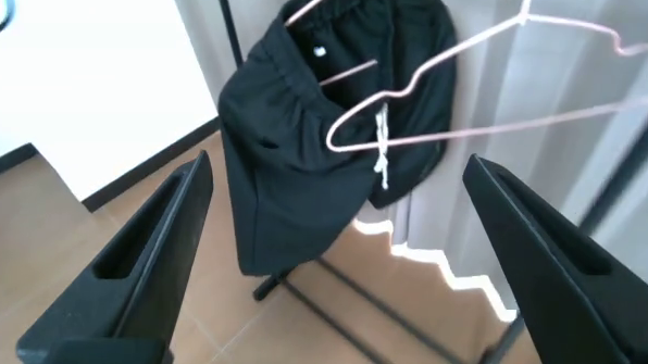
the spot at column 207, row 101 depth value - 2.08 meters
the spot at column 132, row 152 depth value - 1.87 meters
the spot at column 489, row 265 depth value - 1.26 meters
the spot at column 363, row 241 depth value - 1.53 meters
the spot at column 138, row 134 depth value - 1.85 meters
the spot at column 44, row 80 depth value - 1.45 meters
